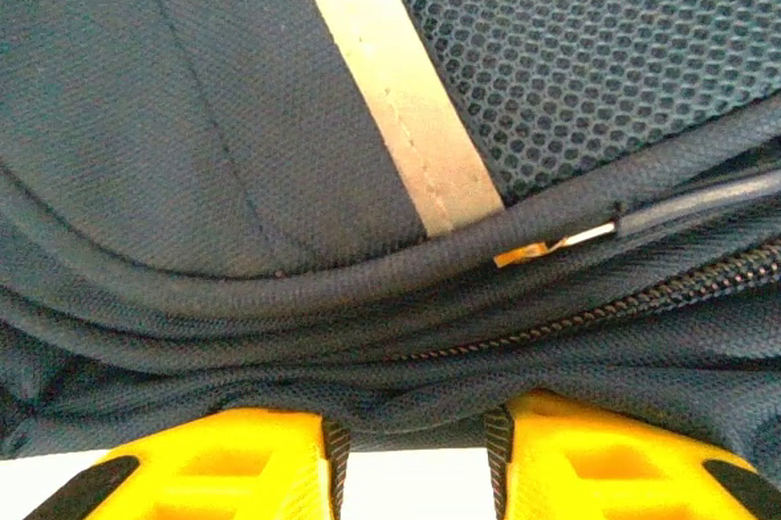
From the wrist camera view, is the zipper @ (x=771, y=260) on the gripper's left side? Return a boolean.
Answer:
False
